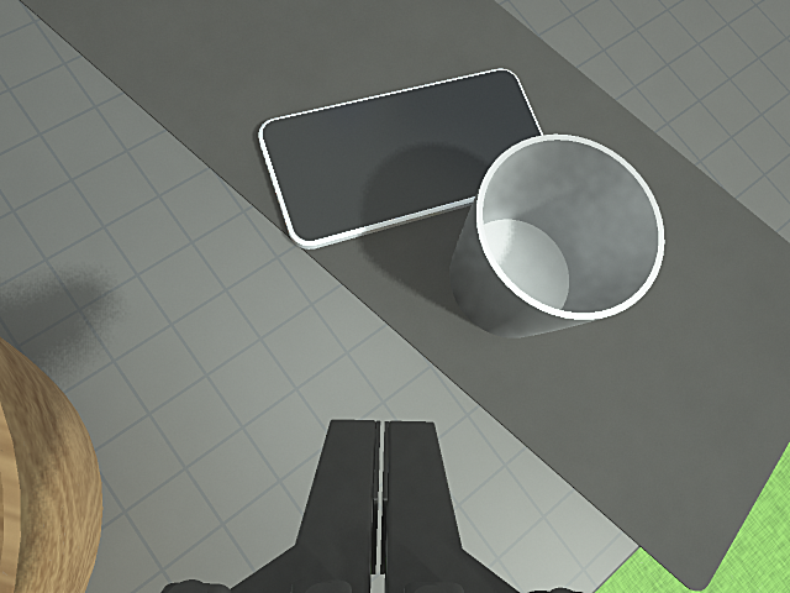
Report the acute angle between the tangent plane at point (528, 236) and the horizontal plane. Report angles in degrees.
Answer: 0
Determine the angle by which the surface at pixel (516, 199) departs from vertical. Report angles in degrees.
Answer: 6
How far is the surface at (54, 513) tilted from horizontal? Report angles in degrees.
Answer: 86
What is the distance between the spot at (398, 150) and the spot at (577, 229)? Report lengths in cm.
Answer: 10
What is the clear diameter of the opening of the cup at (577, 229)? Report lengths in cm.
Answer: 8
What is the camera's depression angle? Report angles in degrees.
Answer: 72
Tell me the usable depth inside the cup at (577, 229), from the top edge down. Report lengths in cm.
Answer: 7
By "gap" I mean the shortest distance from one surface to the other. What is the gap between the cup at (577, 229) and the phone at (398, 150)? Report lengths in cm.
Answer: 1
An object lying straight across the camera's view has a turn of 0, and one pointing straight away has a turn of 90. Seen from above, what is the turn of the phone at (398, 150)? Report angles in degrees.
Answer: 20
